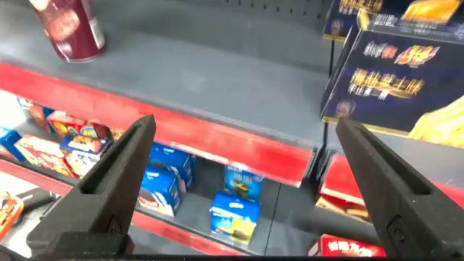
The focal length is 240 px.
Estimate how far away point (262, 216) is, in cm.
59.5
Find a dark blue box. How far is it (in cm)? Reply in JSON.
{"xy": [392, 80], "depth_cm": 21.1}
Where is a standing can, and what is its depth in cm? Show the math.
Pixel: (72, 29)
Edge pixels: (46, 35), (95, 16)
Apparent span = sqrt((95 - 46)**2 + (35 - 16)**2) = 53 px
True span ~ 6.2 cm
Distance from the camera = focal length * true span / apparent span = 240 * 6.2 / 53 = 28.1 cm
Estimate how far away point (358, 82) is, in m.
0.221
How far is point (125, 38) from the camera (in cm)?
36.0
